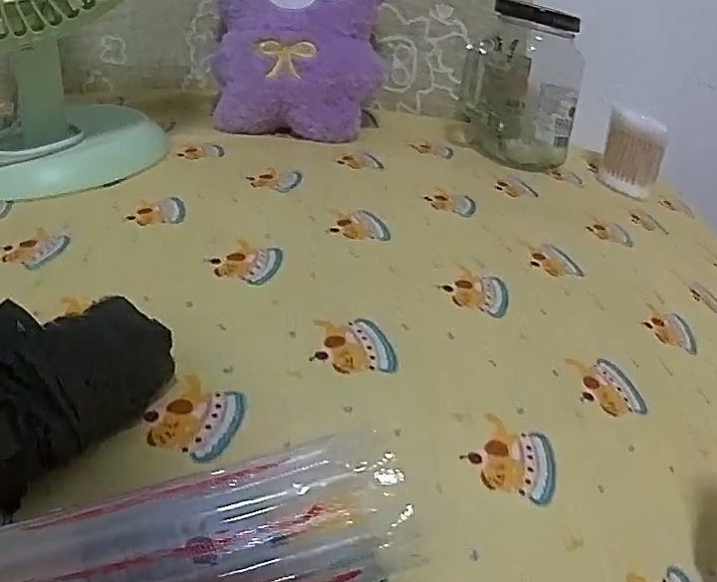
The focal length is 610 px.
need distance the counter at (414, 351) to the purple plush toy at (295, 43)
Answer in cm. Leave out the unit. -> 29.9
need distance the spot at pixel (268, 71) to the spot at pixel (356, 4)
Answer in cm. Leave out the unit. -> 9.1
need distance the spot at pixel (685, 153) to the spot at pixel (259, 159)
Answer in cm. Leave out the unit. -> 48.0
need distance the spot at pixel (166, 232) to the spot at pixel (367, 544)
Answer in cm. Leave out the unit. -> 24.7
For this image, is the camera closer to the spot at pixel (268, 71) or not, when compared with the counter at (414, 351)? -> No.
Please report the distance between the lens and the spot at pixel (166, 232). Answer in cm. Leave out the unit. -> 32.5
